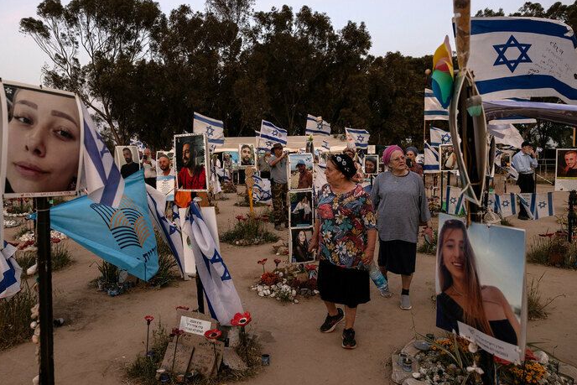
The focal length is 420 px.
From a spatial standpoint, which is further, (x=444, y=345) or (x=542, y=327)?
(x=542, y=327)

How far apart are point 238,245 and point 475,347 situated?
6489 millimetres

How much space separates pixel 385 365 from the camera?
11.7 ft

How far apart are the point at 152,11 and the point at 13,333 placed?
31.9m

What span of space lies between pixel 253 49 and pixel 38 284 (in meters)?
31.0

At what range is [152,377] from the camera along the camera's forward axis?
11.1 feet

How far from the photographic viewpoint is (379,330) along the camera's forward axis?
14.0ft

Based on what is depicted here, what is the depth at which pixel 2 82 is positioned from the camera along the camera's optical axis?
76.8 inches

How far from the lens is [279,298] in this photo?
5.28 m

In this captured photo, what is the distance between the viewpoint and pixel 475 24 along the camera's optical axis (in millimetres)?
3363

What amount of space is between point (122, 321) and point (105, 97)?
28.8 m

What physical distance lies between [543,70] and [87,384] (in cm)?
447

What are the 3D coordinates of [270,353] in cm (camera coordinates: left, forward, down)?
(17, 386, 148)

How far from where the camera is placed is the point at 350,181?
384 cm

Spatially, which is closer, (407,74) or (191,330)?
(191,330)

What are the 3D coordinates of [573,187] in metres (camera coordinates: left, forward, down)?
(-5.19, 7.71, -0.09)

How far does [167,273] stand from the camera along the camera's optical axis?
596 centimetres

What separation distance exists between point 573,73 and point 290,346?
3417mm

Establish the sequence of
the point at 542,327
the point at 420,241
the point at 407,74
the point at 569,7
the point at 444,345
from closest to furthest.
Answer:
the point at 444,345
the point at 542,327
the point at 420,241
the point at 569,7
the point at 407,74

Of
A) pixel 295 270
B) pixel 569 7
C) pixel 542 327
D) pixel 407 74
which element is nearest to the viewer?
pixel 542 327

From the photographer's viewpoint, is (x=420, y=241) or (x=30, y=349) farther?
(x=420, y=241)

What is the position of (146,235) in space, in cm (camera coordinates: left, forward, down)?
(178, 526, 53)

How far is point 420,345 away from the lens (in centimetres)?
360
